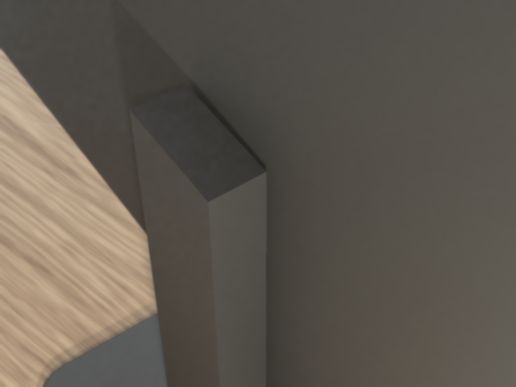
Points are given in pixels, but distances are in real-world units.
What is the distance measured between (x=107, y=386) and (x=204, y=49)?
0.307m

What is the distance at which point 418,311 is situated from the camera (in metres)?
0.339

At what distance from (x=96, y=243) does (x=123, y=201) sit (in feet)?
0.483

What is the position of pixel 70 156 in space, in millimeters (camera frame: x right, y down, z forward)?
(-134, -26, 770)

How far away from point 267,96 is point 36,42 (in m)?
0.259

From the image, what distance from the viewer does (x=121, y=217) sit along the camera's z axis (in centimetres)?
73.5

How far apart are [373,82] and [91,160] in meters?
0.325

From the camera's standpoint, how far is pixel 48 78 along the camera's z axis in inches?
23.54

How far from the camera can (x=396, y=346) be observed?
365mm

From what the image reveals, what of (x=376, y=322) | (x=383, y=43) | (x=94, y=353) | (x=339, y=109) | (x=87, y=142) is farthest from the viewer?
(x=94, y=353)

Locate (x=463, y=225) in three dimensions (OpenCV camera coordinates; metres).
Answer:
(0.056, 0.009, 0.292)

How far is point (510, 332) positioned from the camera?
0.973ft

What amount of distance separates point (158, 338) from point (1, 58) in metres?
0.296

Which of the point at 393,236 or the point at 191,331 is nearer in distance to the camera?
the point at 393,236

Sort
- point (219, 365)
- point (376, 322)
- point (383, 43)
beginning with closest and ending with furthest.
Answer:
point (383, 43) → point (376, 322) → point (219, 365)

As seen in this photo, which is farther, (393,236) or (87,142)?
(87,142)

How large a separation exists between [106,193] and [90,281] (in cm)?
7.4

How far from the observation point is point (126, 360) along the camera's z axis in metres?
0.650

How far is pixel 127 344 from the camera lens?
65.8 cm

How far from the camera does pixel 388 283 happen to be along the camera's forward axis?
1.143ft

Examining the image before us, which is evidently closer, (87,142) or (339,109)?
(339,109)

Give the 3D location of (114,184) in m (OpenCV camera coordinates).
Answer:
(-0.078, -0.005, 0.581)

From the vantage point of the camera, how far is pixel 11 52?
64.5cm
